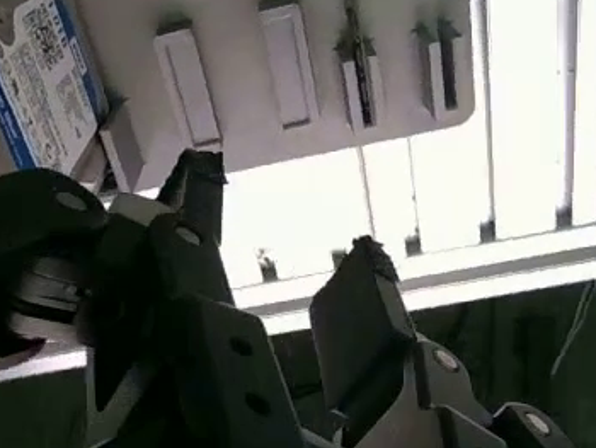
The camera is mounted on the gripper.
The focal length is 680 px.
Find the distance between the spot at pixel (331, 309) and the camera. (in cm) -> 15.0 centimetres.
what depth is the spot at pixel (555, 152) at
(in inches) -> 13.9 inches.
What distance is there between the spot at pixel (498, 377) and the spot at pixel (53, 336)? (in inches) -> 59.0 inches.
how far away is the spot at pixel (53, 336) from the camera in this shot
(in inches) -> 4.0 inches.
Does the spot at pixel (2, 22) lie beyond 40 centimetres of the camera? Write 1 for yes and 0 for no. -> 0
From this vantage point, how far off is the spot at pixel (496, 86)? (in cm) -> 33.5 centimetres.
